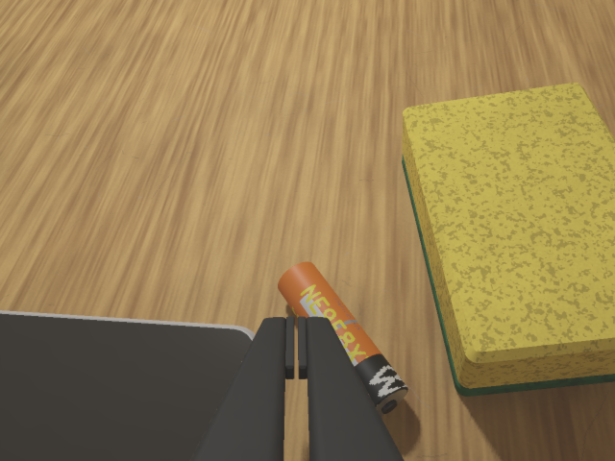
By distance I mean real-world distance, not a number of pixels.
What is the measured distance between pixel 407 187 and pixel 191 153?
9.5 cm

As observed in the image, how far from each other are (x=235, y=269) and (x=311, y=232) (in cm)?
3.0

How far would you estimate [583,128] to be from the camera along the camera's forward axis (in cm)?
15.8

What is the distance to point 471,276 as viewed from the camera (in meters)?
0.133

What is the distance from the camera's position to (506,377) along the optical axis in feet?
0.427

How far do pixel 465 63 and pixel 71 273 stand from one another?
0.189 meters

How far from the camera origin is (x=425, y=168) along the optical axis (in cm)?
15.7

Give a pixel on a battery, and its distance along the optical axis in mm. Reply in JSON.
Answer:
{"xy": [358, 346], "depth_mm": 140}

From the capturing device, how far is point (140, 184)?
8.28 inches

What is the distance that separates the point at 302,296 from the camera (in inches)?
6.02

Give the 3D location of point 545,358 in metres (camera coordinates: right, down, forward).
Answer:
(0.057, 0.031, 0.121)

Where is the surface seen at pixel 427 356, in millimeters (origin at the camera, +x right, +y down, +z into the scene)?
(36, 38, 150)

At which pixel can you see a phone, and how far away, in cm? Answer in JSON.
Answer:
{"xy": [110, 385], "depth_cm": 15.0}

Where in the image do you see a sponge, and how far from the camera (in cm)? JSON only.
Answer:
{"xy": [517, 235], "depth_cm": 13.8}

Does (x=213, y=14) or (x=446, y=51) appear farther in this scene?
(x=213, y=14)

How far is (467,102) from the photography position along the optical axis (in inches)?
6.76

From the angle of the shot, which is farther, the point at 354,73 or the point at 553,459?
the point at 354,73

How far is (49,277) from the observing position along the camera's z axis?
18.8 cm

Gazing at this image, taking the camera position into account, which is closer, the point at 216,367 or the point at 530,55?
the point at 216,367

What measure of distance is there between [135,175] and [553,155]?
0.528ft
